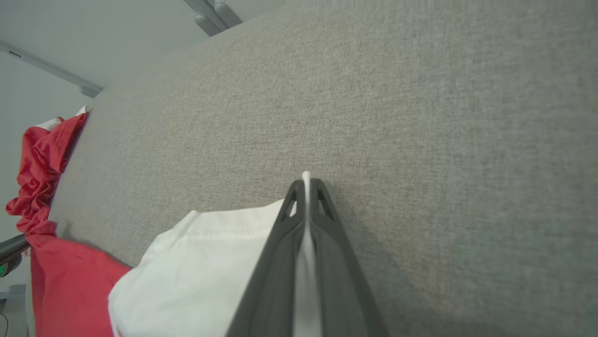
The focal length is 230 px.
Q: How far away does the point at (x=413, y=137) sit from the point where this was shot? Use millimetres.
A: Close to 101 millimetres.
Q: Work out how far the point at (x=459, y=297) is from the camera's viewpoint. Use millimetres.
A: The depth is 78 millimetres.
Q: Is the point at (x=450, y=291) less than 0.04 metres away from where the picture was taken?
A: no
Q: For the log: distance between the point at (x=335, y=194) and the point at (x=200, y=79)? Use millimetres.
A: Close to 174 millimetres.
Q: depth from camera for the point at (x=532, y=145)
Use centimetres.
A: Close to 8.0 centimetres.
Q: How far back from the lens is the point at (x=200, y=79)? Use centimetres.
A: Its depth is about 21.0 centimetres.
